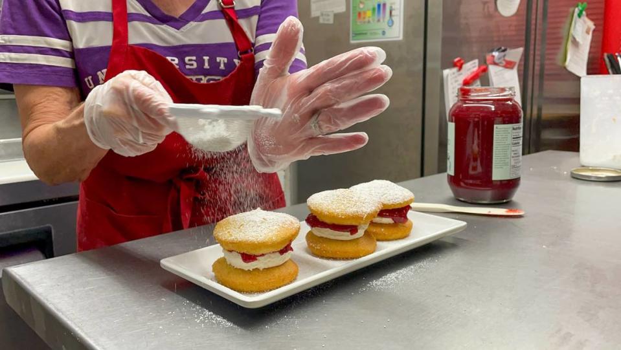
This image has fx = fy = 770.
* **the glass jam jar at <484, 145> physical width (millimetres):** 99
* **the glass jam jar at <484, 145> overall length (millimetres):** 152
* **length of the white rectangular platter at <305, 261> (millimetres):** 317
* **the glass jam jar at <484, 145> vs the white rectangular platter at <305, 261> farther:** glass jam jar
